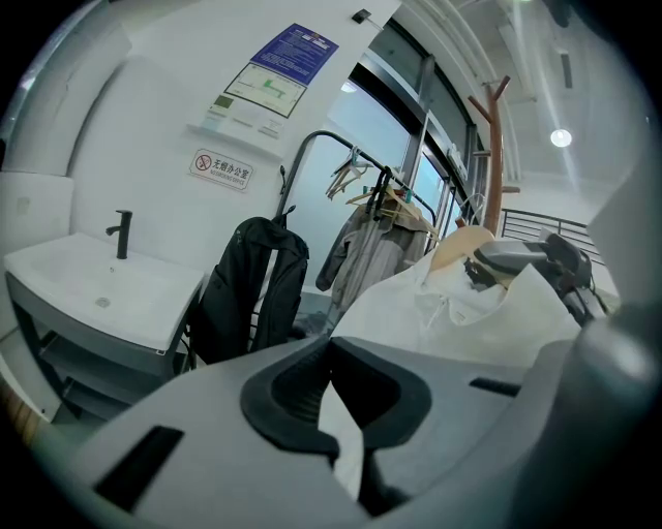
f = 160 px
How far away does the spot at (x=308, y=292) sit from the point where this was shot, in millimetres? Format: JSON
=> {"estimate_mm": 1193}
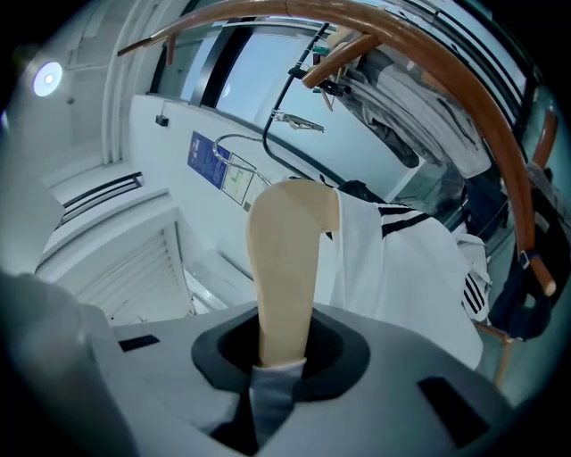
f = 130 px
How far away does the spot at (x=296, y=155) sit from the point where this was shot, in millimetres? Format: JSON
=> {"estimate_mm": 846}
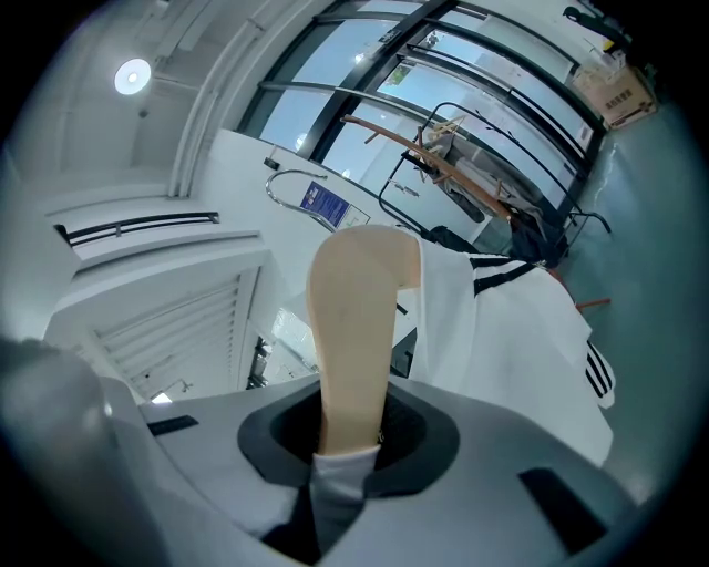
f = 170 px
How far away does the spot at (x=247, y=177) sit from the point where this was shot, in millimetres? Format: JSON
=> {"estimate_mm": 2073}
